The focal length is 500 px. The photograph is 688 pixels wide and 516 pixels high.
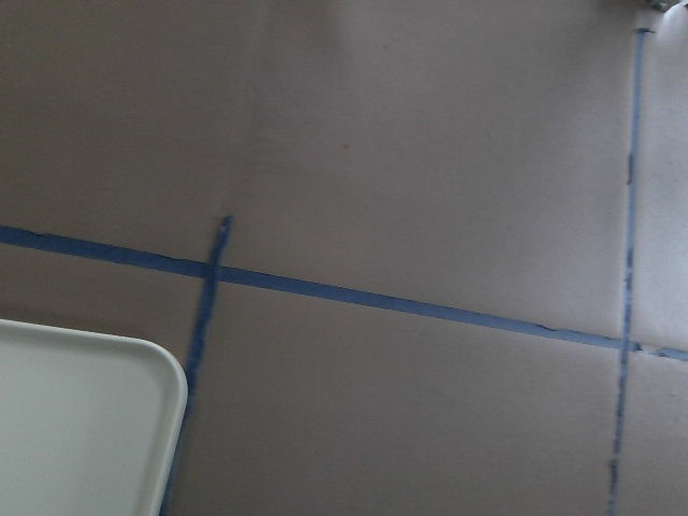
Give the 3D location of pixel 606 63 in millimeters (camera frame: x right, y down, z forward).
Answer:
(270, -203, 514)

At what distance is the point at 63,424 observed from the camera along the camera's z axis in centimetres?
28.0

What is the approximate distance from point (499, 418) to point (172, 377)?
0.26 m

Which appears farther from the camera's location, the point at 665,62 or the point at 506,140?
the point at 665,62

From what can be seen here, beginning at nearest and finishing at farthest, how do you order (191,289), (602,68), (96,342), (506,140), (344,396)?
(96,342), (191,289), (344,396), (506,140), (602,68)

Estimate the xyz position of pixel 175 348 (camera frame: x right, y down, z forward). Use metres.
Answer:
(-0.105, 0.055, 0.311)

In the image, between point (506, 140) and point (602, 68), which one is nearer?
point (506, 140)

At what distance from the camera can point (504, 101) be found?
449mm

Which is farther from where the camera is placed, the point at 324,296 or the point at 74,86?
the point at 324,296

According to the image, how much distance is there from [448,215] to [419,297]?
7.4 cm

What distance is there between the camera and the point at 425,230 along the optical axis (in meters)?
0.40

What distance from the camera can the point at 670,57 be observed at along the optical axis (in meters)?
0.56

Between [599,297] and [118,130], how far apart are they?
1.422ft

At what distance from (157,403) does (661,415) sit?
48.0cm

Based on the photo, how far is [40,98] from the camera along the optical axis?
0.29 meters

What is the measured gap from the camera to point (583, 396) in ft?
1.49

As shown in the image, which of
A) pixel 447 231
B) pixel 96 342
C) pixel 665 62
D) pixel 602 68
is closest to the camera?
pixel 96 342

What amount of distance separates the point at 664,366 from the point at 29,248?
1.856 feet

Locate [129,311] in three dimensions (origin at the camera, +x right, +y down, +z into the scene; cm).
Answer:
(-13.0, 3.0, 30.2)

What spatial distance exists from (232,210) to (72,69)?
126 mm

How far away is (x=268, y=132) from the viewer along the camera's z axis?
351 mm

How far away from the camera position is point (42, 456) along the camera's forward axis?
0.900ft

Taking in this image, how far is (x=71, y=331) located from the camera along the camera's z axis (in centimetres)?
28.1
